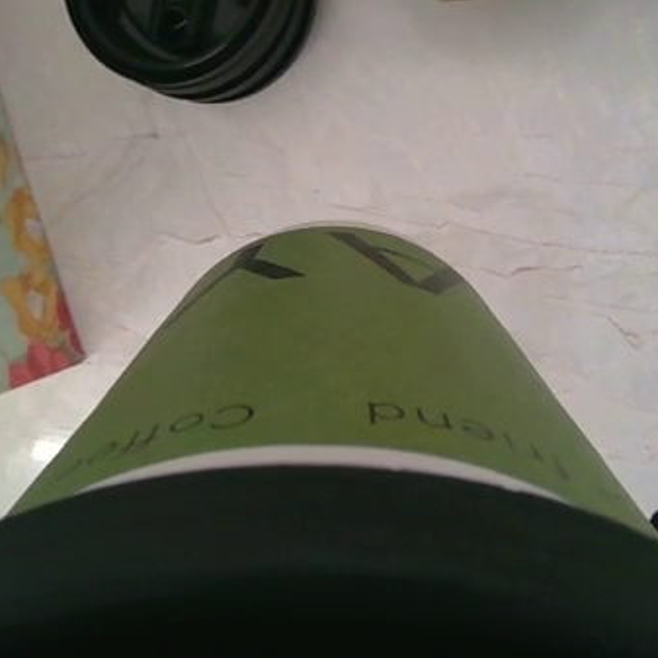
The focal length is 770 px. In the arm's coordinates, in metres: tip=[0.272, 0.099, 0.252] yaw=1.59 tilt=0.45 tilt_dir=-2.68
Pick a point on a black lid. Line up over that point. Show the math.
Black lid: at (309, 637)
Where the gripper would land: (424, 320)
Offset right in the image ~ 0.008 m (measured in the arm's xy plane; from this camera angle, the point appears left of the landing spot)
Offset up in the image ~ 0.013 m (measured in the arm's xy plane; from this camera angle, the point appears below the landing spot)
Image right, in the arm's axes = (cos(yaw), sin(yaw)) = (cos(1.59), sin(1.59)) = (-0.019, 1.000)
Image up, in the arm's axes = (-sin(yaw), cos(yaw)) = (-1.000, -0.019)
Move = offset right * image right + offset up * image up = 0.008 * (-0.019, 1.000) + 0.013 * (-1.000, -0.019) = (-0.013, 0.008) m
New position = tip + move = (0.272, 0.099) + (-0.013, 0.008) = (0.259, 0.107) m
Length of the move = sqrt((-0.013)**2 + 0.008**2) = 0.015 m
Lined up before moving (within 0.02 m)? 0.015 < 0.02, so yes
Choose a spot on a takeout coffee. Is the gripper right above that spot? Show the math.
Takeout coffee: at (329, 352)
Where the gripper would land: (424, 320)
Offset right in the image ~ 0.003 m
Offset up in the image ~ 0.026 m (measured in the arm's xy plane; from this camera angle, the point appears below the landing spot)
Image right, in the arm's axes = (cos(yaw), sin(yaw)) = (cos(1.59), sin(1.59)) = (-0.019, 1.000)
Image up, in the arm's axes = (-sin(yaw), cos(yaw)) = (-1.000, -0.019)
Move = offset right * image right + offset up * image up = 0.003 * (-0.019, 1.000) + 0.026 * (-1.000, -0.019) = (-0.026, 0.003) m
New position = tip + move = (0.272, 0.099) + (-0.026, 0.003) = (0.246, 0.102) m
Length of the move = sqrt((-0.026)**2 + 0.003**2) = 0.026 m
Lined up (within 0.02 m)? 0.026 >= 0.02, so no
